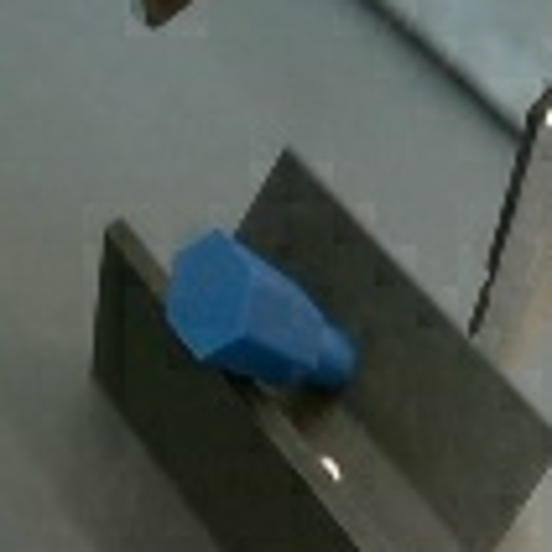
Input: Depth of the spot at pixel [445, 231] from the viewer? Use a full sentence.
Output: Looking through the camera, the spot at pixel [445, 231] is about 13.8 inches away.
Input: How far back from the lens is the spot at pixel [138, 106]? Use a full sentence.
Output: From the lens, the spot at pixel [138, 106] is about 13.5 inches away.
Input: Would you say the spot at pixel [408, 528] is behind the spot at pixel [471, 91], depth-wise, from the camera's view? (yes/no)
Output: no
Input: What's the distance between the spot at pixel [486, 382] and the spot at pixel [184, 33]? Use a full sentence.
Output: The distance separating the spot at pixel [486, 382] and the spot at pixel [184, 33] is roughly 7.8 inches.
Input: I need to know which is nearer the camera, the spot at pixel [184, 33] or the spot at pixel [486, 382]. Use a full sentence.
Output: When the spot at pixel [184, 33] and the spot at pixel [486, 382] are compared by distance to the camera, the closer is the spot at pixel [486, 382].
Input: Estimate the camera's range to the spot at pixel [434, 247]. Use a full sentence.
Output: From the lens, the spot at pixel [434, 247] is about 13.4 inches away.
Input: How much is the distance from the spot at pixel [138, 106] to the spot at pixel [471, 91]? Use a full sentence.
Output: From the spot at pixel [138, 106] to the spot at pixel [471, 91] it is 6.7 inches.
